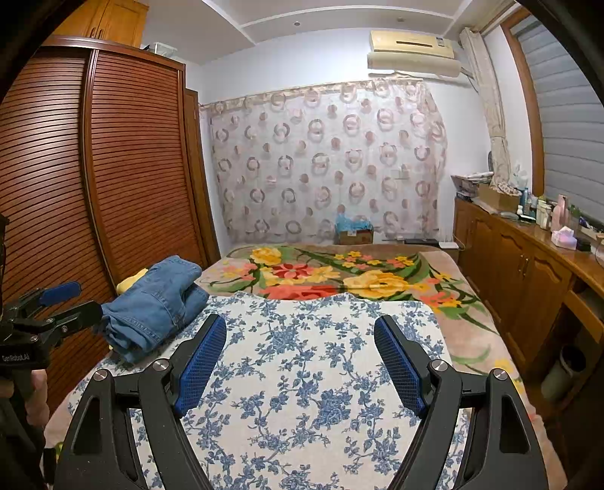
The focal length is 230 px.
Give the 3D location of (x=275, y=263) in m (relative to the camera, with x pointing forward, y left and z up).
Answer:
(1.370, 0.145, -0.024)

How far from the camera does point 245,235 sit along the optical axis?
2354 mm

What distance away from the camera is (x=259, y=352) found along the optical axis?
38.0cm

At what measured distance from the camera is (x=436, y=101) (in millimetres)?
1456

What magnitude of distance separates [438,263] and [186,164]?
1564 mm

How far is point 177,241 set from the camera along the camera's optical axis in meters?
1.196

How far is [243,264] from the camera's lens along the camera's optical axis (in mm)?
1365

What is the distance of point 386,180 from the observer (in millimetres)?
1862

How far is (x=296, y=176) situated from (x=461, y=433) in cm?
208.8

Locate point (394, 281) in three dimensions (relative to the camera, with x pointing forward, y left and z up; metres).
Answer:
(1.065, -0.442, -0.104)

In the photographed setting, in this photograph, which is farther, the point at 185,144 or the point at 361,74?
the point at 361,74

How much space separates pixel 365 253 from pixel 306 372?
1152mm

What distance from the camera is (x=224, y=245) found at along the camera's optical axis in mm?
2467

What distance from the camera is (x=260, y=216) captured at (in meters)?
2.237

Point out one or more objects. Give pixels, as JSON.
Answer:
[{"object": "wooden slatted wardrobe", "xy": [94, 170]}]

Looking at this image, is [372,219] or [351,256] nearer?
[351,256]

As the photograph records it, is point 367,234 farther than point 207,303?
Yes

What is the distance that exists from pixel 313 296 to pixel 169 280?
66.5cm
